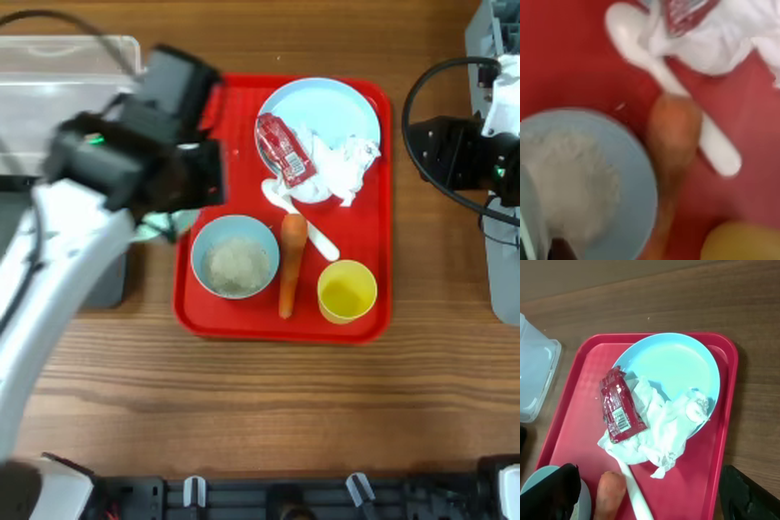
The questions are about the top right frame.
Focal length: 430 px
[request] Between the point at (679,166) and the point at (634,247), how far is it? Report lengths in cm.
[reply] About 6.3 centimeters.
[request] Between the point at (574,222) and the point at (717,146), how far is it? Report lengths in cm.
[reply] About 12.2 centimeters.
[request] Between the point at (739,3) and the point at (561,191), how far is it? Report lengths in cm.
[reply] About 18.3 centimeters.
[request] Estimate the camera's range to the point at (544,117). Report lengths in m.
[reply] Looks like 0.266 meters.
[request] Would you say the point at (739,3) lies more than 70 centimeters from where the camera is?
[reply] No
